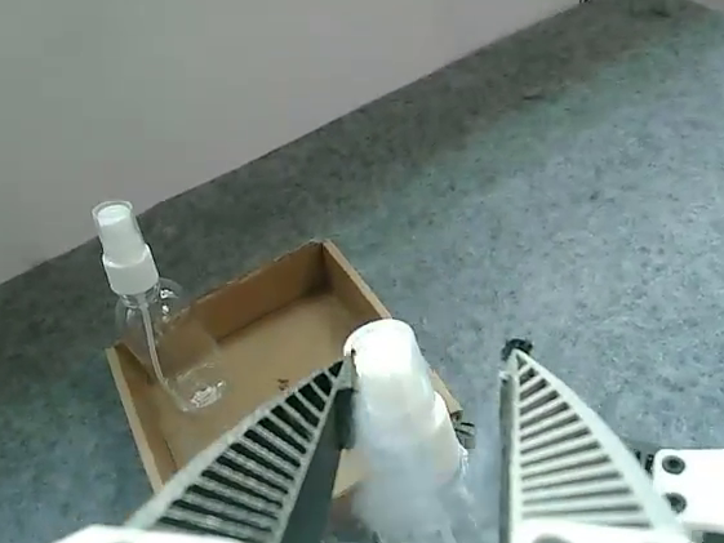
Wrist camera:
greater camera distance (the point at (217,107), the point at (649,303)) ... The point at (217,107).
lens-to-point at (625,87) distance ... 0.532 m.
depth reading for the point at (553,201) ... 0.447 m.
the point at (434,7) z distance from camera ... 0.532 m.
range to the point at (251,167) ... 0.514 m.
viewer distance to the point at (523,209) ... 0.445 m.
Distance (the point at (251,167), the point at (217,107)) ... 0.061 m.
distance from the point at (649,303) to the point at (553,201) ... 0.110 m.
